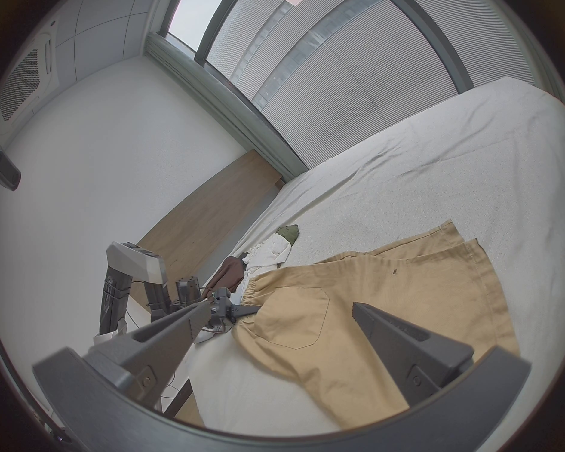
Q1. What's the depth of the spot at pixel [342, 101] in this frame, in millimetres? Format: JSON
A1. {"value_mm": 867}

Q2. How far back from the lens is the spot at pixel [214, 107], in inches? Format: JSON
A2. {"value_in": 45.6}

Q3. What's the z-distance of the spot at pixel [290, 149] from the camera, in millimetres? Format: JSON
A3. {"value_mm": 1248}

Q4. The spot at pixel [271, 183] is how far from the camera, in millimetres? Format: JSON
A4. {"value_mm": 1391}

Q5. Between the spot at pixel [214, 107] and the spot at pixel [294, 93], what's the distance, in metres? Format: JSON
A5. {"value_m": 0.753}

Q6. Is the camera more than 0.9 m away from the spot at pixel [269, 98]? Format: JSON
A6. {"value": true}

